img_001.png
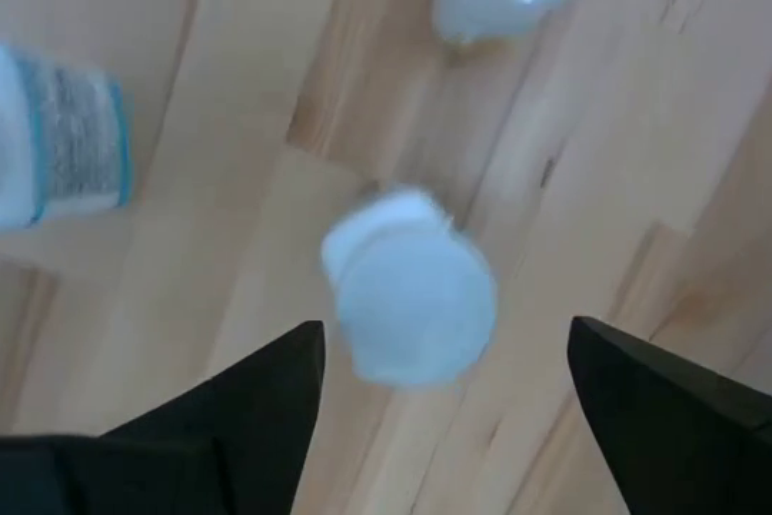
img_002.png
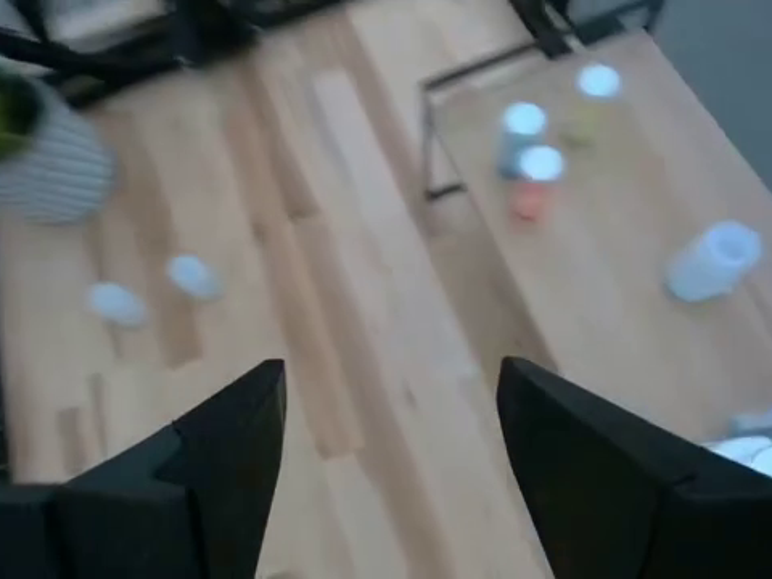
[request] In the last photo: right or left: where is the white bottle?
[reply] Right
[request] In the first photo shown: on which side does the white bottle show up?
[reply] Left
